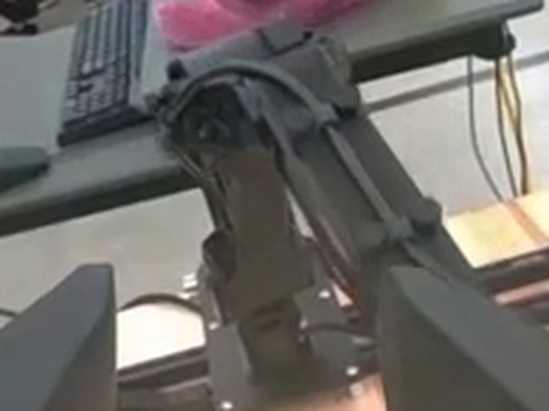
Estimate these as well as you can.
what is distance of the spot at pixel (147, 319) to the camera
Roughly is fine. Write numbers in words.

Nine hundred thirty millimetres.

Next: the spot at pixel (499, 226) or the spot at pixel (111, 43), which is closer to the camera?

The spot at pixel (499, 226).

Tell me the distance from the viewpoint to the spot at pixel (544, 38). Roughly is fine. Write numbers in words.

Three thousand two hundred forty-one millimetres.

